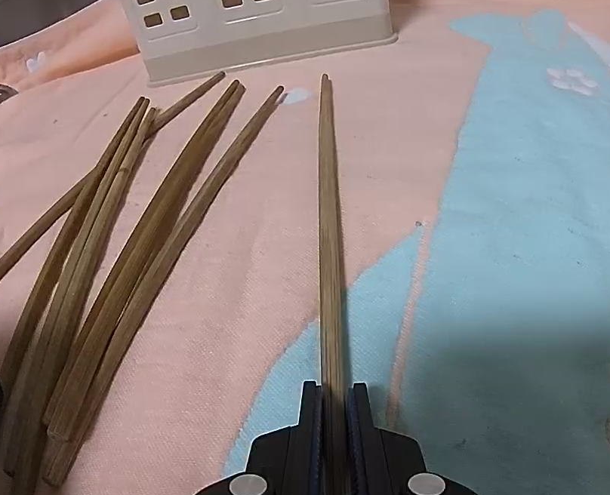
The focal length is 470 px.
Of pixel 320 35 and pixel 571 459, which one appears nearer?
pixel 571 459

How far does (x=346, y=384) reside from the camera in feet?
0.43

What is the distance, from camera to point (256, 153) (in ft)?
0.76

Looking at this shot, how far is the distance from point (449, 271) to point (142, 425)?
0.12 m

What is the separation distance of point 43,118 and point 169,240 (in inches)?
10.28

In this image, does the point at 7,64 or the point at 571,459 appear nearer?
the point at 571,459

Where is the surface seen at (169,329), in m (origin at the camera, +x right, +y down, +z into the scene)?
(-0.049, 0.029, 0.160)

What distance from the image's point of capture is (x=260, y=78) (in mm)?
302

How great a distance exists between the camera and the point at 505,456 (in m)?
0.11

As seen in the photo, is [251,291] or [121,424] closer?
[121,424]

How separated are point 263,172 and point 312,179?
26 mm

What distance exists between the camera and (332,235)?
0.569ft

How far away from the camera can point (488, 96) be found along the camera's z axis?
0.24m

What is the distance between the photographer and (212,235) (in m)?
0.19

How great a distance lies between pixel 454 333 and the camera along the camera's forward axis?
0.450 ft

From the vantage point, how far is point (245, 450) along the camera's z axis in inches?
4.84

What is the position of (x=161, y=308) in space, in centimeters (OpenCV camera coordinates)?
(-5.4, 2.3, 16.8)

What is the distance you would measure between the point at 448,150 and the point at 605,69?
0.523ft

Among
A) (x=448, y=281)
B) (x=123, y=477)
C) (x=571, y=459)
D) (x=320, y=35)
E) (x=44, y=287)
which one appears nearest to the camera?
(x=571, y=459)

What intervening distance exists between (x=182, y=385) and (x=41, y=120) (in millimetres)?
320

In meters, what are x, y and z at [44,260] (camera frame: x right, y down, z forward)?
(-0.130, 0.005, 0.206)

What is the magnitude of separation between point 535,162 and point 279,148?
0.12 metres

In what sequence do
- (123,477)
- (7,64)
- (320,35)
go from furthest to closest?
(7,64) > (320,35) > (123,477)
